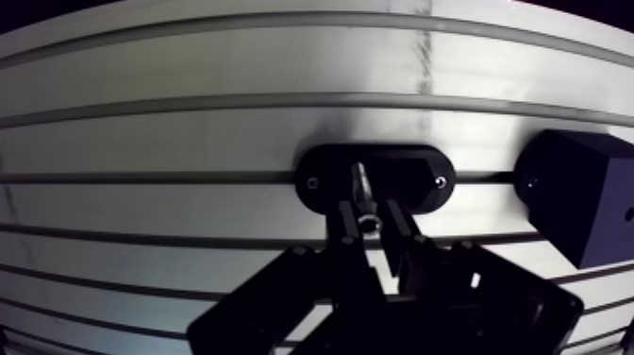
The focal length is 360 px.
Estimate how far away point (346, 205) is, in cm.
17.1
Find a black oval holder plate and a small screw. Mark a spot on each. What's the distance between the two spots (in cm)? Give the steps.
Black oval holder plate: at (410, 173), depth ~ 21.7 cm
Small screw: at (441, 180), depth ~ 22.1 cm
Gap across the image ~ 2.2 cm
Depth gap = 22.1 - 21.7 = 0.4 cm
Total distance = sqrt(gap across the image**2 + depth gap**2) = sqrt(2.2**2 + 0.4**2) = 2.2 cm
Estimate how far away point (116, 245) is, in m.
0.26
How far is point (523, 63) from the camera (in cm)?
20.2
